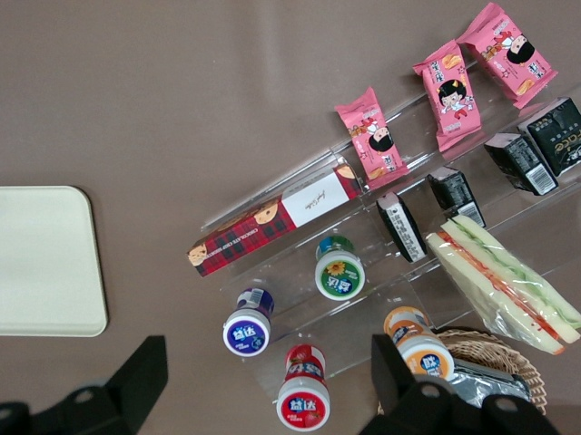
Query: Where in the image can you see the cream tray?
Result: (45, 264)
Query: What's the distance to the spot at pixel (167, 76) from the camera position? Answer in a sentence.
Result: The spot at pixel (167, 76) sits about 20.1 inches away.
Query: Locate a red-capped bottle and estimate the distance from the camera (inches).
Result: (303, 400), 13.9 inches
Query: Are the camera and the spot at pixel (201, 196) less than 14 inches apart?
Result: no
Query: At which pixel can you see the sandwich, and how far away, in inches?
Result: (507, 284), 13.0 inches
Query: So how far is the spot at pixel (273, 131) from the blue-capped bottle at (246, 330)? Tell me briefly.
Result: 11.2 inches or so.
